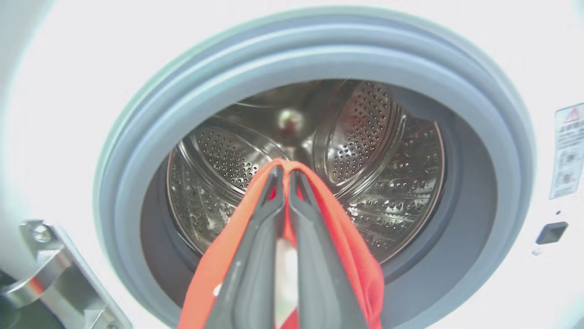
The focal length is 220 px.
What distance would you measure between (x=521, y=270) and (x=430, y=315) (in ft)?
0.322

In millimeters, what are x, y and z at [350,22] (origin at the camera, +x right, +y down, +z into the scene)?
(30, -69, 112)

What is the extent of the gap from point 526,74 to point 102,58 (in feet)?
0.778

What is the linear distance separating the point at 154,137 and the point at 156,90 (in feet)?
0.088

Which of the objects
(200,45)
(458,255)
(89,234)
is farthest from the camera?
(458,255)

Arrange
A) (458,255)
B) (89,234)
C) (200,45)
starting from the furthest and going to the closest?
(458,255), (89,234), (200,45)

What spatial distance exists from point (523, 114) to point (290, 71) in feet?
0.477

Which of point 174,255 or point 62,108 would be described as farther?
point 174,255

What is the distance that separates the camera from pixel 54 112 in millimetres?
129

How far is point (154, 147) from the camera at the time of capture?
13.5 cm

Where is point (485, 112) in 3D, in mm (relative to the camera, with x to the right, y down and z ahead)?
(117, -28, 131)

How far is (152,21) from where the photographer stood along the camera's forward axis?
4.34 inches

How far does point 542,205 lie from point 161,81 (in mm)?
285

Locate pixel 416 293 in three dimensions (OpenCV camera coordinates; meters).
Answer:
(0.146, 0.155, 0.255)

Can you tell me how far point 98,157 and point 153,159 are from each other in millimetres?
40

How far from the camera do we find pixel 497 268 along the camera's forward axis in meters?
0.196

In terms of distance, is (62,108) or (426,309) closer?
(62,108)

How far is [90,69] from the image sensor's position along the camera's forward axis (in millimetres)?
120

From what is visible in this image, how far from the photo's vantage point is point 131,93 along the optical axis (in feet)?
0.414

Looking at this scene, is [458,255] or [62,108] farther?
[458,255]

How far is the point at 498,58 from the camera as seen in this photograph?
0.119 m

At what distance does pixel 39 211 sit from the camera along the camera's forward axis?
0.518 ft

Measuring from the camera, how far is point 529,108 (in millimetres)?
131
